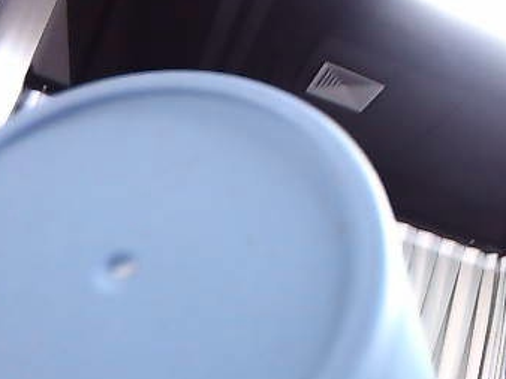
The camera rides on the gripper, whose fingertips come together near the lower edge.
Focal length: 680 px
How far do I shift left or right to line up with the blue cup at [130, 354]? 1.6 cm to the left
